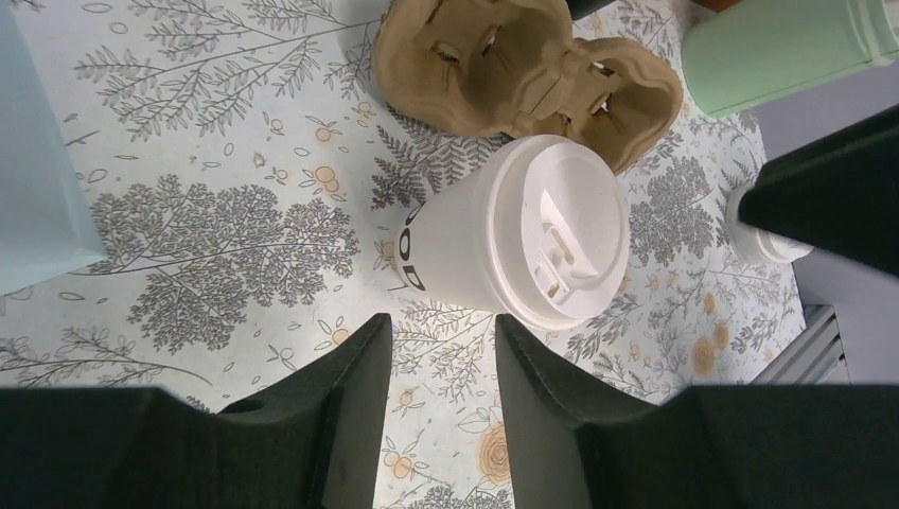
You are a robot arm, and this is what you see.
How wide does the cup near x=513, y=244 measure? 101 millimetres
